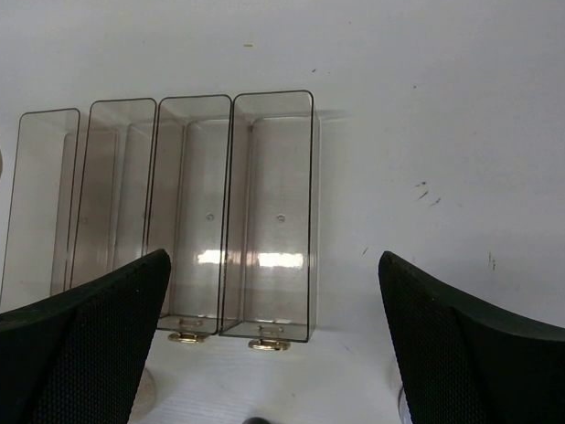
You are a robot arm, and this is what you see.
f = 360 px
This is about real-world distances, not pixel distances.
The straight-line distance between the point at [77, 85] and the point at [0, 296] is 28 centimetres.
The distance from the camera to the point at [8, 120] minus the distance to the point at [367, 206] comes out to 10 centimetres.
The 3D distance between the point at [87, 322] and the point at [367, 206] comes to 31 centimetres.
The real-world distance between the point at [506, 23] and the point at [254, 17] is approximately 27 centimetres.
The point at [254, 17] sits 42 centimetres from the camera.
Of the point at [87, 322] and the point at [0, 296], the more remote from the camera is the point at [0, 296].
The point at [506, 23] has a depth from the camera of 36 centimetres.
In camera coordinates, the point at [77, 85] has a depth of 46 centimetres.
